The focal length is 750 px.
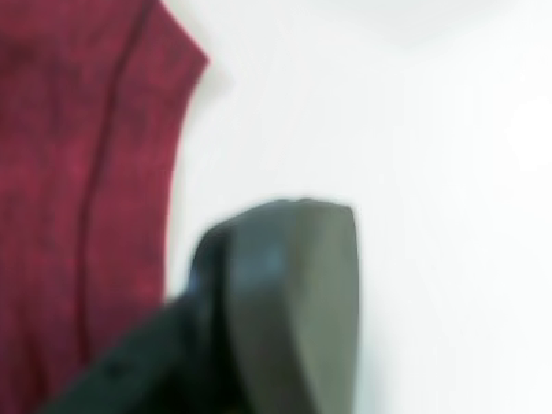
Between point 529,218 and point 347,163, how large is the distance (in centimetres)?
5.1

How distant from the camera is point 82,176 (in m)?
0.208

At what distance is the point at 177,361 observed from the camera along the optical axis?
0.085 meters

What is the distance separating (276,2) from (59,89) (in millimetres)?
60

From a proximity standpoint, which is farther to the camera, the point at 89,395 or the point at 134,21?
the point at 134,21

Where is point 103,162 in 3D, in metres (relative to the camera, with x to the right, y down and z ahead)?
(-0.040, -0.010, 0.209)

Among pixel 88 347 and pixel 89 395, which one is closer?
pixel 89 395

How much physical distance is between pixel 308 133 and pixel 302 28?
0.106 ft

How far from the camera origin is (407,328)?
7.31 inches

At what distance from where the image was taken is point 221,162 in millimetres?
206

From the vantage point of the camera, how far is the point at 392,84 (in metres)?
0.214

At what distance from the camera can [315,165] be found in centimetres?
20.5

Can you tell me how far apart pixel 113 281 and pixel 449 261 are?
8.2cm

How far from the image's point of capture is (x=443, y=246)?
7.65 inches

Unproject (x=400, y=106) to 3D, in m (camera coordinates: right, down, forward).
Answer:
(0.035, -0.028, 0.211)

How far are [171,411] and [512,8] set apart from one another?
18.1 cm

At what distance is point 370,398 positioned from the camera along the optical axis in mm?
180

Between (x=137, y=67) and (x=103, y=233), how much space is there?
1.78 inches

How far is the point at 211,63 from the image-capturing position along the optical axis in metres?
0.218

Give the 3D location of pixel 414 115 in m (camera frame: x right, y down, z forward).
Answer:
(0.038, -0.025, 0.210)
